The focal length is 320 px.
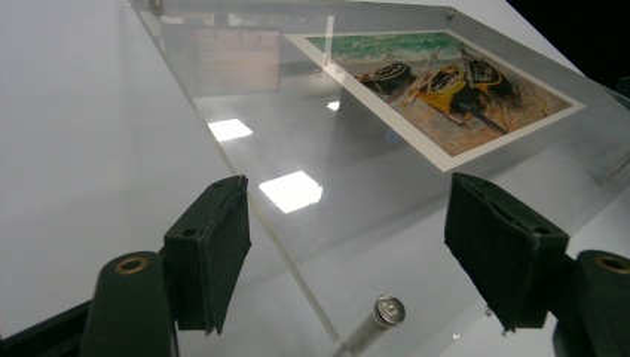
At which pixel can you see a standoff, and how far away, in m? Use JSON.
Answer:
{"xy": [381, 316], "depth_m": 0.066}

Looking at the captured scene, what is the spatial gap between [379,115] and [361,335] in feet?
0.34

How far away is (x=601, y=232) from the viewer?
247mm

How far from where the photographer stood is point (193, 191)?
150 millimetres

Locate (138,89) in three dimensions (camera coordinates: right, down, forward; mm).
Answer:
(-92, -46, 169)

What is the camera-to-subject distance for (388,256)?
168 millimetres

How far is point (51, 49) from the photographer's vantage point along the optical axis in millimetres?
163

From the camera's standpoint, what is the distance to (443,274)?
17.4 cm

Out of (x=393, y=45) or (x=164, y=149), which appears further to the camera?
(x=393, y=45)

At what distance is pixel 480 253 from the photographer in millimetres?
82

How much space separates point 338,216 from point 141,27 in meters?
0.16

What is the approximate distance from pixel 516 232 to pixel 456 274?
0.12m

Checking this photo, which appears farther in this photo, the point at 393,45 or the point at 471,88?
the point at 393,45

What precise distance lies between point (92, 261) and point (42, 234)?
0.02 metres

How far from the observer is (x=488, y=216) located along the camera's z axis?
3.08 inches

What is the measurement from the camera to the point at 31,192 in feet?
0.41

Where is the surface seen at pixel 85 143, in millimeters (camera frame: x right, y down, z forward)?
(-103, -15, 144)

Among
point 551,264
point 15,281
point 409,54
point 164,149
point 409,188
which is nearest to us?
point 551,264
